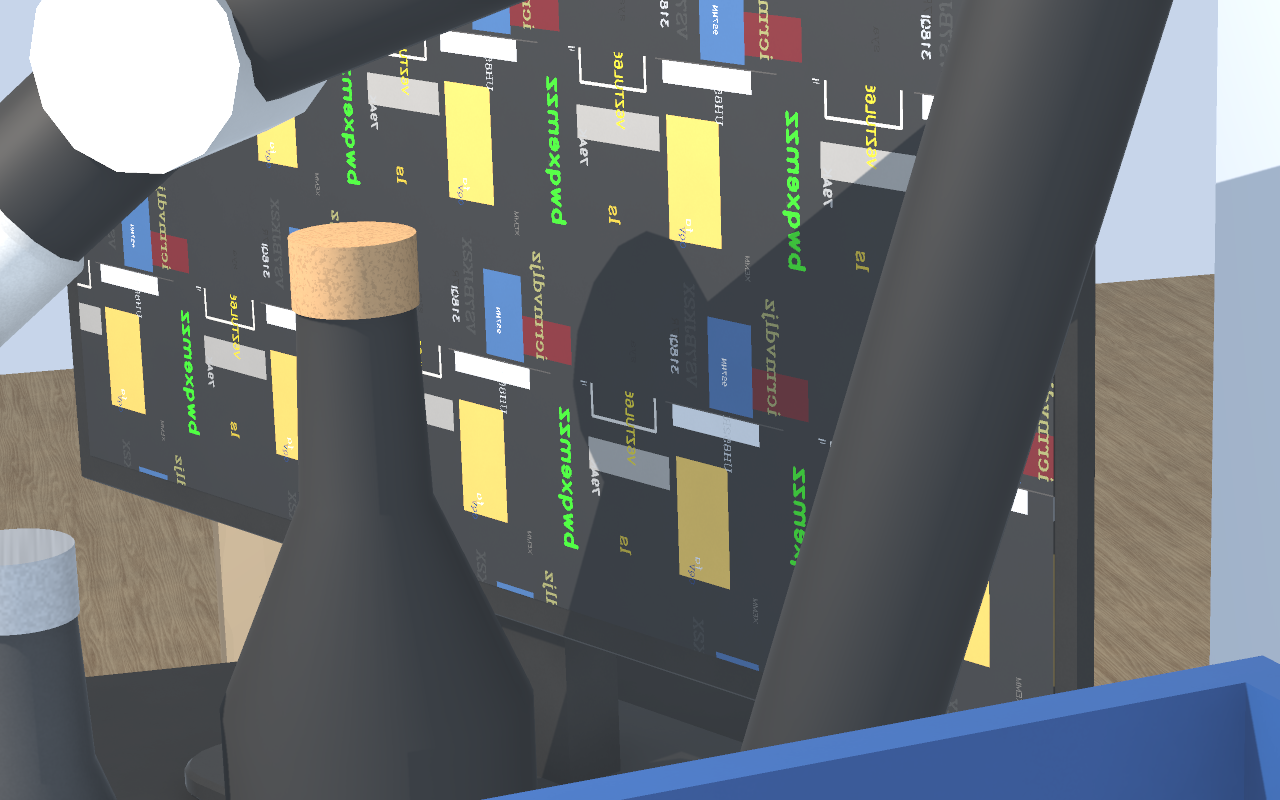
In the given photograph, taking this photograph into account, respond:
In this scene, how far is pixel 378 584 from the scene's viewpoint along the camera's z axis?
768mm

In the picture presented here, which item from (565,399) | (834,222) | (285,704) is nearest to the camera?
(285,704)

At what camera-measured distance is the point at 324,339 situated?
0.763 meters

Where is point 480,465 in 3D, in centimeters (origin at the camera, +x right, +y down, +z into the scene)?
(-5.9, 2.4, 120.9)

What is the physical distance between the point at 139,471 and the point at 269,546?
896mm

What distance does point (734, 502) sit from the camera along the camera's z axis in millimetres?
1108

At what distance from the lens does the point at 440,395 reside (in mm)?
1220

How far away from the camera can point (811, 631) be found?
87.5 centimetres

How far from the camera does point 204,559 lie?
4104mm

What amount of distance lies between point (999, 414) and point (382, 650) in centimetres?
18.1

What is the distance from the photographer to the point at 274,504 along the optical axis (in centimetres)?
131.6

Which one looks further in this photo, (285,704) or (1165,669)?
(1165,669)

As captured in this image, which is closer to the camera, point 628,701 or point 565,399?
point 565,399

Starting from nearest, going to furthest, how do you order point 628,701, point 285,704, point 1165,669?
point 285,704, point 628,701, point 1165,669

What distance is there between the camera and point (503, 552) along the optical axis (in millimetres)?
1209

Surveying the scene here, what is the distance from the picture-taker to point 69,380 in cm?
503.3

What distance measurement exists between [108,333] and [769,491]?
0.398 meters

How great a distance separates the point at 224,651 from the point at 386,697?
1563 millimetres

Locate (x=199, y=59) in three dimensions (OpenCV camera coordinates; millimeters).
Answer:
(-126, -97, 942)

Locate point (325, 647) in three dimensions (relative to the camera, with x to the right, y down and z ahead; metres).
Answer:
(-0.073, 0.058, 0.767)

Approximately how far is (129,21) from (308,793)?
0.278 metres

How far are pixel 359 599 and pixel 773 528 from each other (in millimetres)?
347
